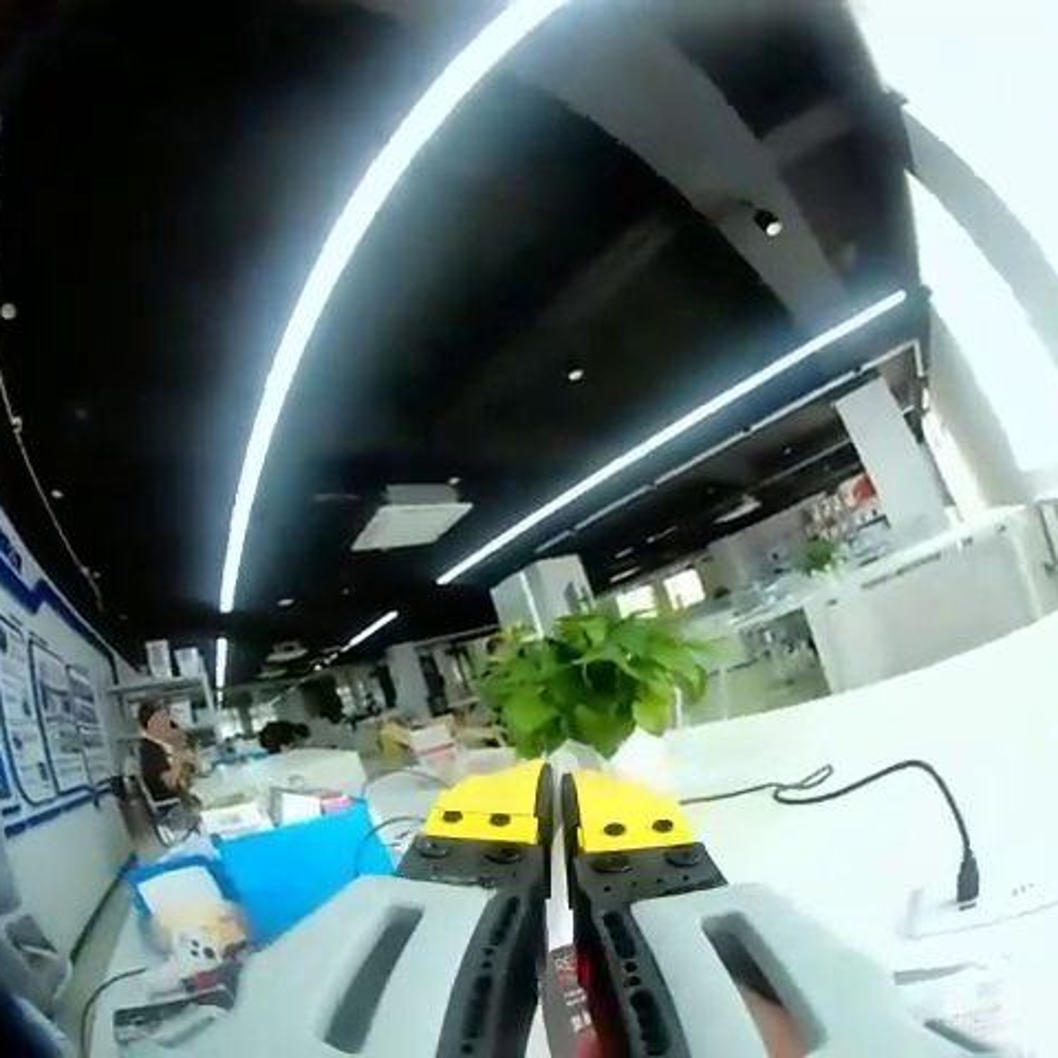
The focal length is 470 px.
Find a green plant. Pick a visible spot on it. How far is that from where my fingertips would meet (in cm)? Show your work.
Where the fingertips would meet: at (618, 734), depth ≈ 12.8 cm
Green plant: at (602, 677), depth ≈ 63.4 cm
Forward = object depth - fingertip depth = 63.4 - 12.8 = 50.6 cm
Right of the fingertips ≈ 2.2 cm
Down from the fingertips ≈ 13.2 cm
Total distance = √(forward² + right² + down²) = √(50.6² + 2.2² + 13.2²) = 52.3 cm
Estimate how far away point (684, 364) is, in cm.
326.2
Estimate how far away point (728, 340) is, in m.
3.102
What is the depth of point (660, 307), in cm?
265.4
